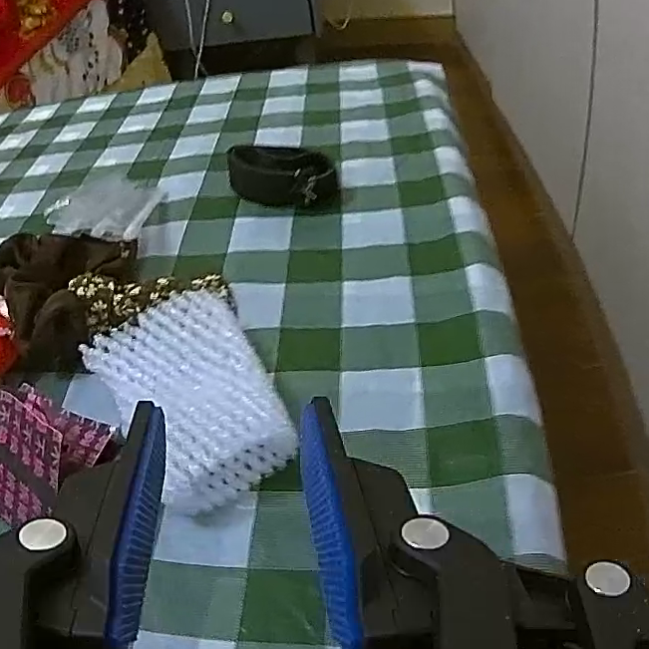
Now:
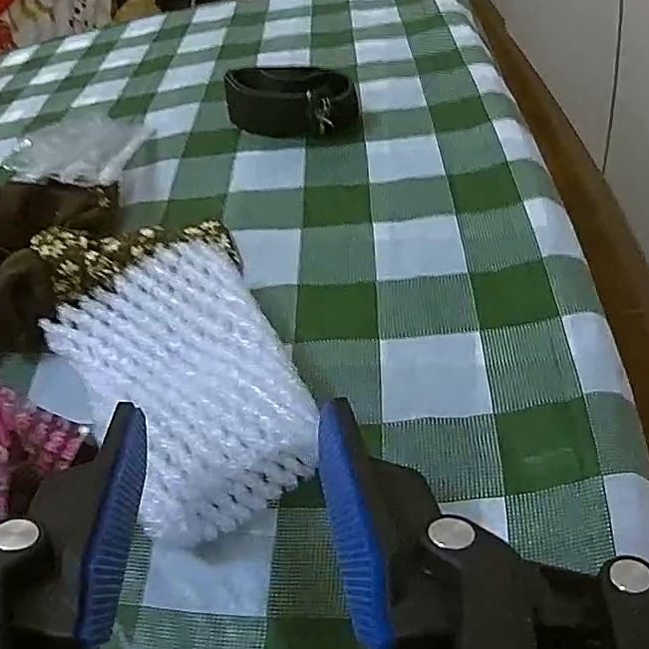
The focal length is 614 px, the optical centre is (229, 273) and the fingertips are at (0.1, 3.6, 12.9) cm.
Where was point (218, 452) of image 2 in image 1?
[216, 441]
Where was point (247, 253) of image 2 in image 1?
[241, 301]
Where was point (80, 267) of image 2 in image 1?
[108, 306]
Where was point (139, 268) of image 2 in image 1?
[156, 309]
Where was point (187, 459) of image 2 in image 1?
[193, 446]
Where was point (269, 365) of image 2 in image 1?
[256, 384]
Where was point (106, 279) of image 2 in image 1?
[130, 316]
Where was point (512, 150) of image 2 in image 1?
[461, 223]
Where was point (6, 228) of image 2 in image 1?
[47, 271]
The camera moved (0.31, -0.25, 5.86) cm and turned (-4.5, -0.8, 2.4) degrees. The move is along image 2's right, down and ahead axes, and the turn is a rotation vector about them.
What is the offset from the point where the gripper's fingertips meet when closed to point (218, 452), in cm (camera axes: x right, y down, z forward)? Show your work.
In image 1: (216, 441)
Lens distortion: small
With the camera's turn undone = (216, 441) rotated by (4.5, 0.8, -2.4) degrees = (231, 390)
Parallax in y = 390 - 452 = -62 px
Pixels from centre = 390 - 273 = 117 px
Depth = (focal length * move down - pixels from centre * move ahead) / parallax = (614 * (-0.25) - 117 * 5.86) / (-62) = (-153.5 - 685.62) / (-62) = -839.12 / (-62) = 13.5 cm
Right of the camera = (x - centre x) * depth / focal length = (218 - 229) * 13.5 / 614 = -0.2 cm
Down from the camera = (y - centre y) * depth / focal length = (452 - 273) * 13.5 / 614 = 3.9 cm
From the fingertips = (right, down, depth) - fingertips = (-0.2, 3.9, 13.5) - (0.1, 3.6, 12.9) = (-0.3, 0.3, 0.6) cm
Would the fingertips close on that exact spot? yes
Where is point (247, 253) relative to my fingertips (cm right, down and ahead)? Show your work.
In image 1: (241, 301)
Lens distortion: small
With the camera's turn undone = (241, 301) rotated by (4.5, 0.8, -2.4) degrees = (250, 252)
Parallax in x = 250 - 247 = 3 px, too small to triangulate
Estimated depth ~ 23.0 cm
Right of the camera = (x - centre x) * depth / focal length = (247 - 229) * 23.0 / 614 = 0.7 cm
Down from the camera = (y - centre y) * depth / focal length = (253 - 273) * 23.0 / 614 = -0.7 cm
From the fingertips = (right, down, depth) - fingertips = (0.7, -0.7, 23.0) - (0.1, 3.6, 12.9) = (0.6, -4.3, 10.1) cm
Would the fingertips close on that exact spot? no
